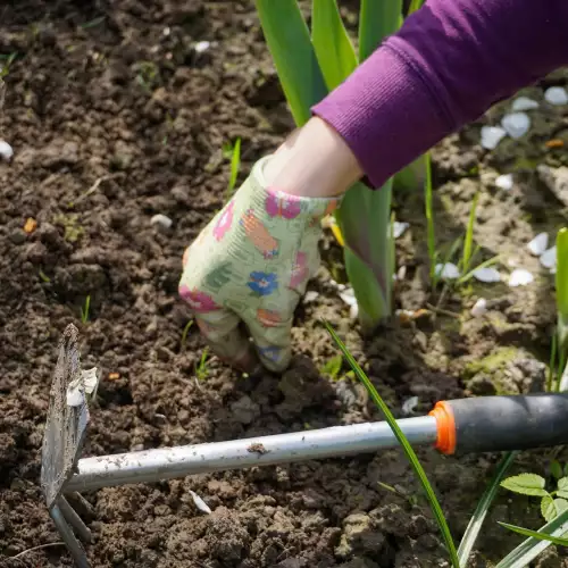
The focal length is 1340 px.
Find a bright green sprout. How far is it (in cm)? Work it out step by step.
Position in the image: (234, 166)
Edge pixels: (230, 198), (236, 139)
Span in the image = sqrt((236 - 230)^2 + (198 - 139)^2) = 59 px
Physical span: about 4.9 cm
Depth = focal length * physical span / span in the image = 1340 * 4.9 / 59 = 111.3 cm
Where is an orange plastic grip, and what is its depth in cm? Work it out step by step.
Position in the image: (444, 427)
Edge pixels: (442, 400), (448, 454)
Span in the image = sqrt((448 - 442)^2 + (454 - 400)^2) = 54 px
Physical span: about 3.7 cm
Depth = focal length * physical span / span in the image = 1340 * 3.7 / 54 = 91.8 cm
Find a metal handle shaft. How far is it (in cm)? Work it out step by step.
Position in the image: (248, 453)
Edge pixels: (67, 484), (435, 426)
Span in the image = sqrt((435 - 67)^2 + (484 - 426)^2) = 373 px
Physical span: about 24.5 cm
Depth = focal length * physical span / span in the image = 1340 * 24.5 / 373 = 88.0 cm
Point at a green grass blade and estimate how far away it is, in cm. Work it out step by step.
Position in the image: (429, 217)
Edge pixels: (427, 153), (432, 280)
Span in the image = sqrt((432 - 427)^2 + (280 - 153)^2) = 127 px
Physical span: about 9.6 cm
Depth = focal length * physical span / span in the image = 1340 * 9.6 / 127 = 101.3 cm
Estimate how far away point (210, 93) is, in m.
1.202
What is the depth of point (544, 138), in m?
1.183
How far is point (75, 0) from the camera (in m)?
1.247
